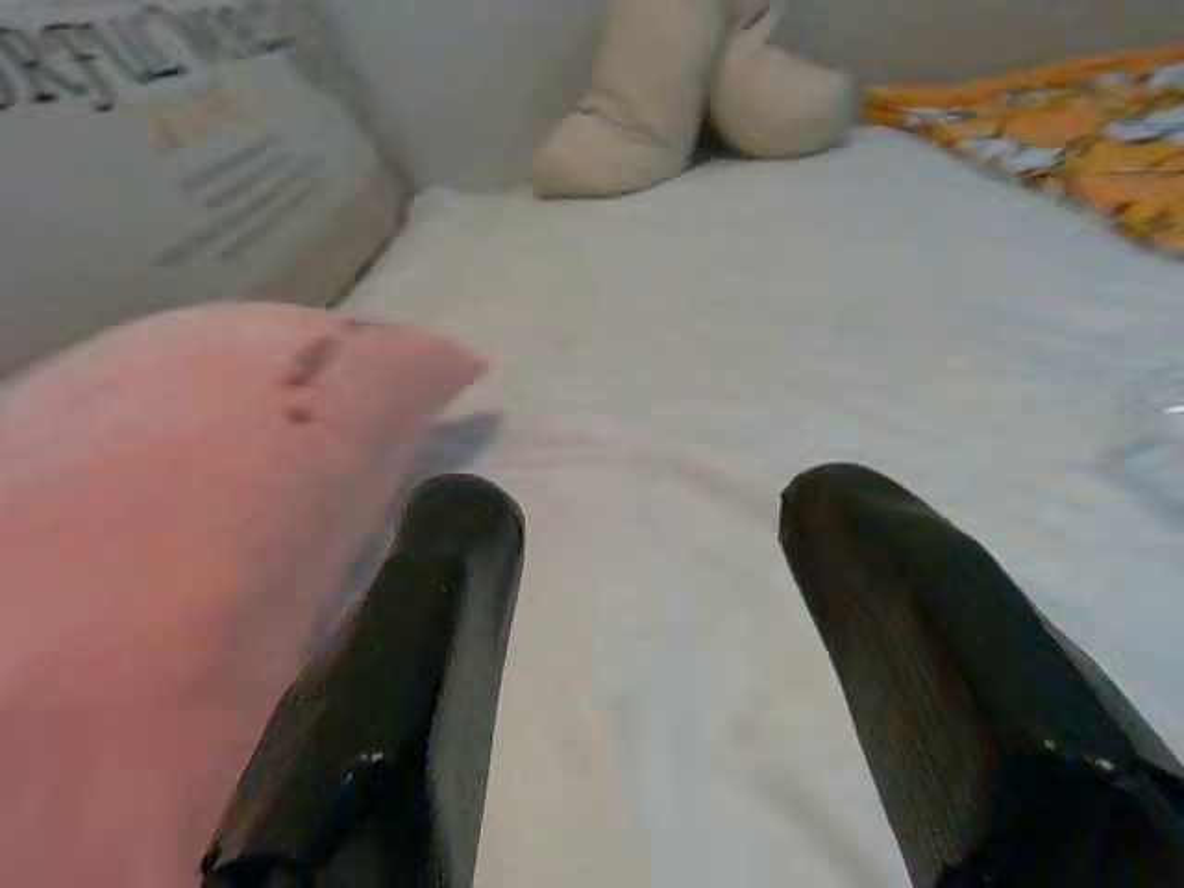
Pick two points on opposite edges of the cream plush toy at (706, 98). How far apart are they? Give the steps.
Physical span ≈ 36.6 cm
Endpoints: (583, 98), (853, 98)
Span in pixels = 853 - 583 = 270 px
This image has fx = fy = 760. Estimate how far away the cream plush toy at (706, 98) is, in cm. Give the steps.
Depth = focal length × physical span / span in pixels = 760 × 36.6 / 270 = 103.0 cm
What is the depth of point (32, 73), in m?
0.54
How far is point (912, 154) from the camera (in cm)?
92.3
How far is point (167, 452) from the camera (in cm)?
31.8
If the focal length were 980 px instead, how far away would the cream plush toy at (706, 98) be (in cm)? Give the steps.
Depth = focal length × physical span / span in pixels = 980 × 36.6 / 270 = 132.8 cm
